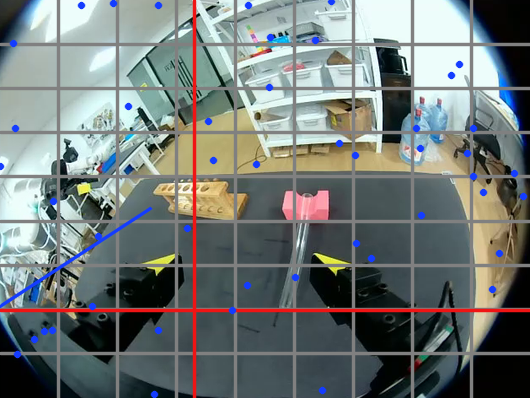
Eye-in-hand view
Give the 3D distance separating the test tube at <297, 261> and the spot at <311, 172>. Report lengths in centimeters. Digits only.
21.9
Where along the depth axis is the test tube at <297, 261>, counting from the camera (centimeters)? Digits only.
26.7
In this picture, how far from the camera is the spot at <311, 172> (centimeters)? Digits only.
40.4
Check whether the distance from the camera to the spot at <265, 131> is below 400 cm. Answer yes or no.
yes
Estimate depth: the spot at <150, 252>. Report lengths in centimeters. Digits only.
38.4
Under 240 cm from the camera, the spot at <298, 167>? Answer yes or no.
yes
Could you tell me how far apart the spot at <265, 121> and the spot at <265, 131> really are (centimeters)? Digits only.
15.2
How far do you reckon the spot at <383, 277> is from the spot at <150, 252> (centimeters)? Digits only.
51.1
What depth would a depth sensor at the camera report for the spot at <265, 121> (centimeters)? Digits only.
153.0
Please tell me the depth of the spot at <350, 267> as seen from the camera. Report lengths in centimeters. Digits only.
7.8
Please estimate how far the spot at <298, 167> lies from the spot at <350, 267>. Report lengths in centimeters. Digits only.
156.4
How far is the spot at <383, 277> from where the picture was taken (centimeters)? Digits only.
20.7
